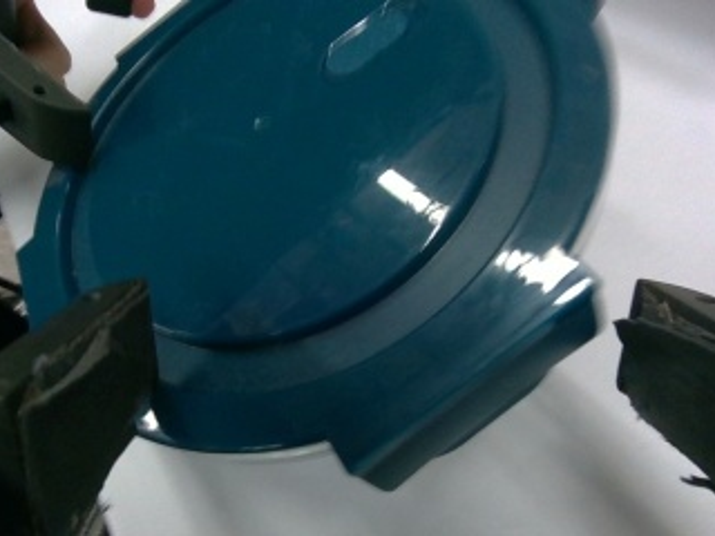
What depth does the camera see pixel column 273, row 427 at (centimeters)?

approx. 8 centimeters

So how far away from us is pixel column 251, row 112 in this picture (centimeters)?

approx. 12 centimeters

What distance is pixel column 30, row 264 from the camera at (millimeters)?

approx. 124 millimeters

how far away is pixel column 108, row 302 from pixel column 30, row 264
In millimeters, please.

approx. 69 millimeters

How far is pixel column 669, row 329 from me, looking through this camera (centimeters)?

approx. 7 centimeters

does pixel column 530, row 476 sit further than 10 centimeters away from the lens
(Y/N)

Y

